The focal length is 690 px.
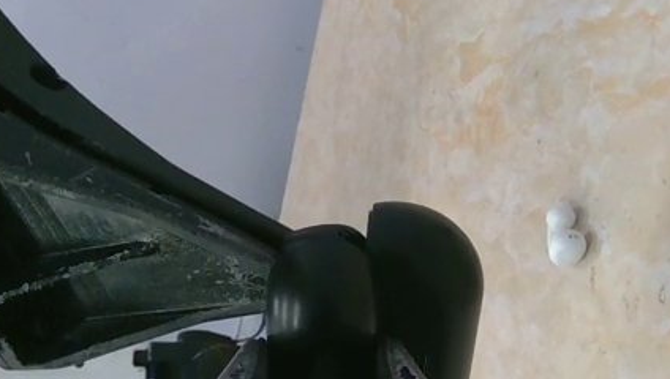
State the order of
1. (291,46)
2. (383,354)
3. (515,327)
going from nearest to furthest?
1. (383,354)
2. (515,327)
3. (291,46)

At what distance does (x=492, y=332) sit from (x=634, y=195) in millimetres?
115

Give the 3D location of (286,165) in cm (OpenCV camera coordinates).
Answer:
(-5.6, -2.8, 81.8)

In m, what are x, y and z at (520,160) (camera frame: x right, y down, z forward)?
(0.097, -0.015, 0.358)

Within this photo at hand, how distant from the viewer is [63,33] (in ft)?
2.30

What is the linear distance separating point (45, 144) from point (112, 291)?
0.130ft

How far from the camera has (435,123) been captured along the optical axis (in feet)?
1.48

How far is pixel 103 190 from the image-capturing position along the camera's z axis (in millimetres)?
152

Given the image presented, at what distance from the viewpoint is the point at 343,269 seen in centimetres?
13.1

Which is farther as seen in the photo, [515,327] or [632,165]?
[515,327]

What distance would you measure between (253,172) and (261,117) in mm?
65

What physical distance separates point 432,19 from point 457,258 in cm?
36.1

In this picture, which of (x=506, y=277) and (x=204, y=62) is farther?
(x=204, y=62)

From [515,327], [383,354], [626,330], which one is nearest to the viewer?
[383,354]

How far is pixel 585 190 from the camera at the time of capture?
308 mm

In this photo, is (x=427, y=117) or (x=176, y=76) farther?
(x=176, y=76)

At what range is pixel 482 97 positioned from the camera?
15.78 inches

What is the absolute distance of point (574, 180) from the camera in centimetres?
31.5

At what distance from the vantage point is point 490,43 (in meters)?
0.40

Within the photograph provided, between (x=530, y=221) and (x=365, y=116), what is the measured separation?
24.8cm

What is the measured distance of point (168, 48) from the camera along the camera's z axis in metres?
0.73

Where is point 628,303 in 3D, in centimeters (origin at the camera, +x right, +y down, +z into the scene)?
(12.0, 4.7, 27.3)

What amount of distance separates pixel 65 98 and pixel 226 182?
2.079 feet
